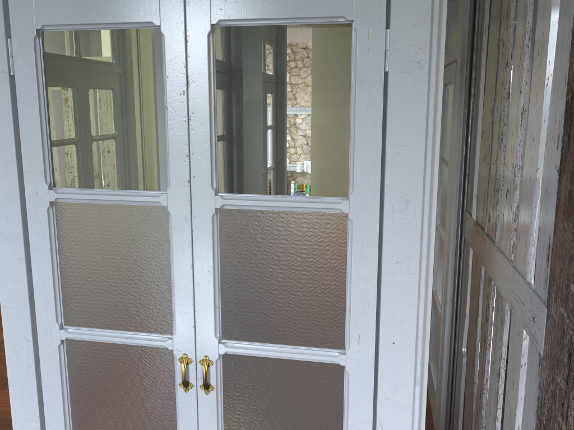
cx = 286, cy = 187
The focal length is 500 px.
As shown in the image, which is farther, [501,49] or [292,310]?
[501,49]

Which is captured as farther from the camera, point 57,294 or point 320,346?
point 57,294

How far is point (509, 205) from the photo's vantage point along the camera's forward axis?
1.52 metres

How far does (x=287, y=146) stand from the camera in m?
1.31

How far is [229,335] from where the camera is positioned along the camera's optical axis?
1.43 metres

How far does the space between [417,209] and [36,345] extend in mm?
1223

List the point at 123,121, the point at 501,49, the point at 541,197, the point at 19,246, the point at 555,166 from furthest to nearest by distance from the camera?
the point at 501,49, the point at 19,246, the point at 123,121, the point at 541,197, the point at 555,166

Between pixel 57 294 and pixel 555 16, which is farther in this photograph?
pixel 57 294

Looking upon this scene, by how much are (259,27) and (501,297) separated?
1111 millimetres

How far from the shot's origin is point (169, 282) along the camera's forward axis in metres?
1.43

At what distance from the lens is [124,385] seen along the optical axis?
1520 millimetres

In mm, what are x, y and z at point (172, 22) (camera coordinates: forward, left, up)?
(1293, 297, 431)

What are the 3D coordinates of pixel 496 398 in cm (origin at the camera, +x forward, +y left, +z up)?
(160, -67, -68)

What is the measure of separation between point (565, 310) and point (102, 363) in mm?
1277

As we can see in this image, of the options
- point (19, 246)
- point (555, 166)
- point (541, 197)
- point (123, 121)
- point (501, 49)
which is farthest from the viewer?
point (501, 49)

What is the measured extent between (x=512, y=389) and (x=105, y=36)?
152 centimetres

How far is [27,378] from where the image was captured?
5.08ft

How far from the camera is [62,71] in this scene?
1.39 metres

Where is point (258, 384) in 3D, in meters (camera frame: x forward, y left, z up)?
(1.44, 0.08, -0.57)

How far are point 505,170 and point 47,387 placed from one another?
5.23 ft

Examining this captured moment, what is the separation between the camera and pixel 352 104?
4.12 ft

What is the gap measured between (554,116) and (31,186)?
4.61ft

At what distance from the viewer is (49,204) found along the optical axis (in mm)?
1445
